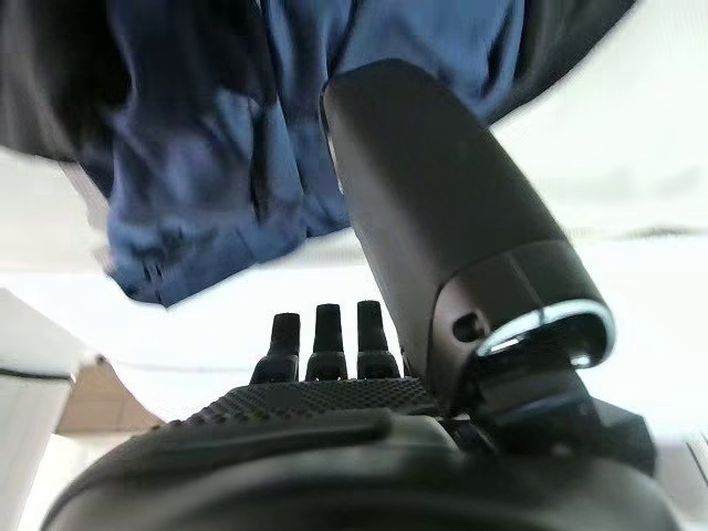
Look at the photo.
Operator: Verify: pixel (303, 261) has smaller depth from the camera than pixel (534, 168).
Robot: No.
